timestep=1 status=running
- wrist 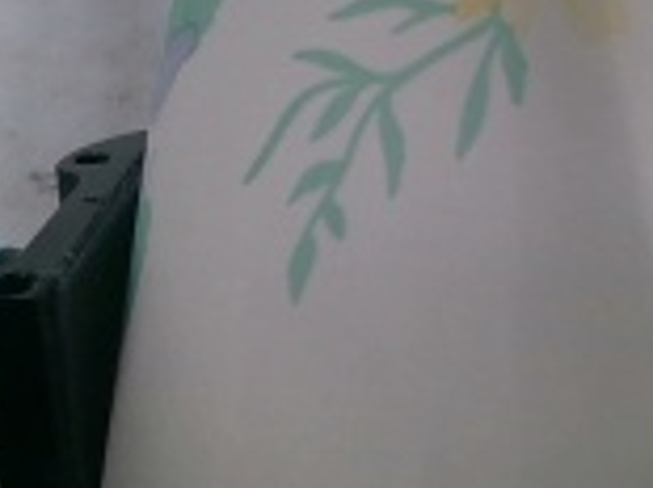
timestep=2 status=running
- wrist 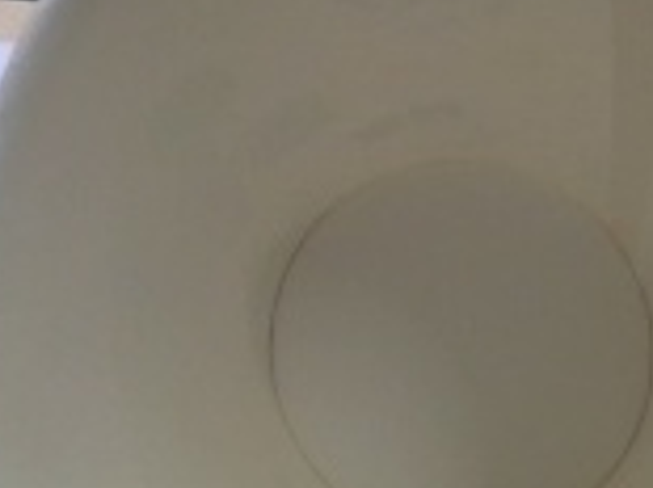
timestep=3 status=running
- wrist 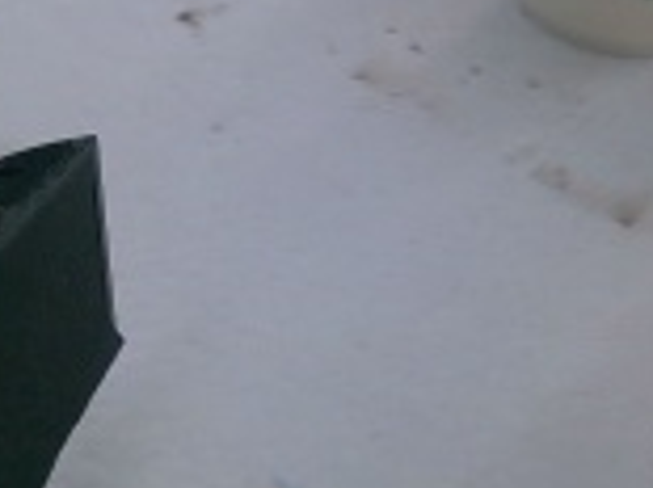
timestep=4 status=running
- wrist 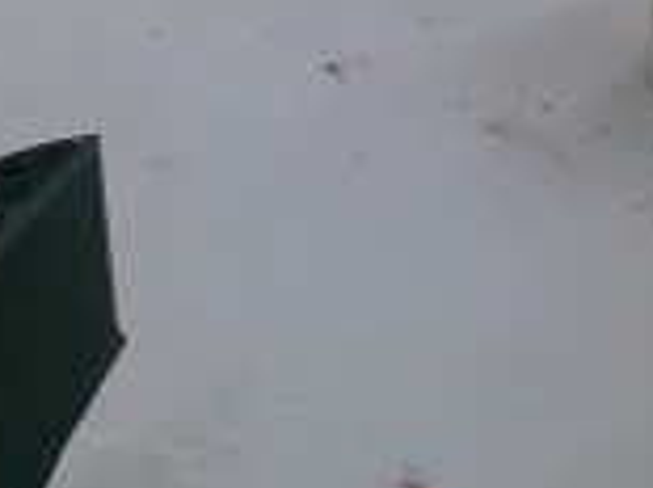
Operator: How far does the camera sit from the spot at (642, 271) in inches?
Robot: 7.4 inches, roughly.
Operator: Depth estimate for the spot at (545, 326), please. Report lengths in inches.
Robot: It's about 7.0 inches away.
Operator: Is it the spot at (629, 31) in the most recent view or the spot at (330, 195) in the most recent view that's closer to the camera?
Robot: The spot at (330, 195) in the most recent view is nearer the lens.
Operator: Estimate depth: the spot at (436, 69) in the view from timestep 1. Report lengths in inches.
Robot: About 2.5 inches.
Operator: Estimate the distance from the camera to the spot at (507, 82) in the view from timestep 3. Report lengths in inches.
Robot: Its depth is about 8.5 inches.
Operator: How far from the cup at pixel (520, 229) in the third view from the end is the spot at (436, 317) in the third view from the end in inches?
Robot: I get 0.5 inches.
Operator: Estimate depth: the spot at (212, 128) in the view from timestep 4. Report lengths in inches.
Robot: The camera is 9.1 inches from the spot at (212, 128) in the view from timestep 4.
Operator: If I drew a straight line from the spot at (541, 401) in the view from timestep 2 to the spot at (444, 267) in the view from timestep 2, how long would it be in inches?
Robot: roughly 0.6 inches
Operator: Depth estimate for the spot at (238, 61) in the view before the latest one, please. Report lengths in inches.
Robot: About 8.7 inches from the camera.
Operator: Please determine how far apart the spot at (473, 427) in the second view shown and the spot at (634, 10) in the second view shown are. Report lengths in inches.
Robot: I get 1.6 inches.
